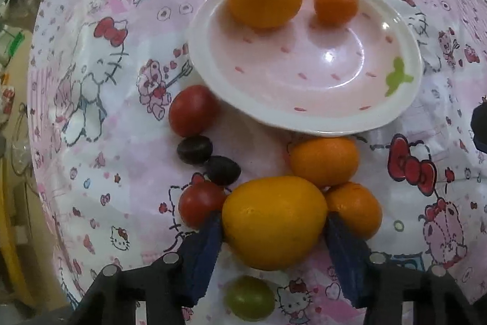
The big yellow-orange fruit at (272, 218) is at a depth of 10.0 centimeters.
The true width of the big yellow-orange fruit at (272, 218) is 5.2 centimeters.
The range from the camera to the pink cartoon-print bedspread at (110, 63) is 14.0 centimeters.
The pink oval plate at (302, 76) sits 16.6 centimeters from the camera.
